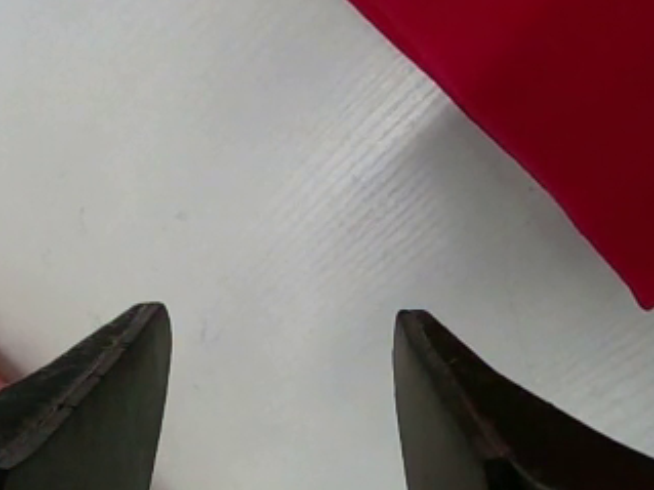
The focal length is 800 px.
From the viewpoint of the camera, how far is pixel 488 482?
77 millimetres

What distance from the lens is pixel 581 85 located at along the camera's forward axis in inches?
7.84

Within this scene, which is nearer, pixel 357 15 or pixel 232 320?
pixel 357 15

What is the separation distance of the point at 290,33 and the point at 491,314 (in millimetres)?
99

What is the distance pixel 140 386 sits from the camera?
12.8 cm

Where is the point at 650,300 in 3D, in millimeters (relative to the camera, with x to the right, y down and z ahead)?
(80, 14, 199)

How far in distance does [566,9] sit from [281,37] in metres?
0.08

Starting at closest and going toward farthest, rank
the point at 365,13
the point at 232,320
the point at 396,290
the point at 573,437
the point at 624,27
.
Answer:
1. the point at 573,437
2. the point at 624,27
3. the point at 365,13
4. the point at 396,290
5. the point at 232,320

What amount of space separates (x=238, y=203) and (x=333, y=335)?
1.99 inches

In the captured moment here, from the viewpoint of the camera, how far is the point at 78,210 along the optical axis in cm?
27.3

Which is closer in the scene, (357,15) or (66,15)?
(357,15)

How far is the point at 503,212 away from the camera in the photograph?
0.730 feet

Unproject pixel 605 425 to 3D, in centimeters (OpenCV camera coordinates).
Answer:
(7.9, 5.1, 22.8)

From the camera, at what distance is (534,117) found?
0.20m

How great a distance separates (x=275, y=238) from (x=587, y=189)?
9.5 centimetres

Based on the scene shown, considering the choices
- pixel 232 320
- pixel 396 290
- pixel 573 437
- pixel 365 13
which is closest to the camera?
pixel 573 437

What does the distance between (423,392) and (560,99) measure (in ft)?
0.38

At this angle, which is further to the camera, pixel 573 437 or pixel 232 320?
pixel 232 320

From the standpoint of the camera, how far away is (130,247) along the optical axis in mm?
269

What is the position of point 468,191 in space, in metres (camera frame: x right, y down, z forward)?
(0.039, -0.015, 0.224)

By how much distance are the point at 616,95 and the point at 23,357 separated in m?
0.23

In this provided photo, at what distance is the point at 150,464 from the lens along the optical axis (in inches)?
5.35

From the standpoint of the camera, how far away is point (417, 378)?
119 millimetres
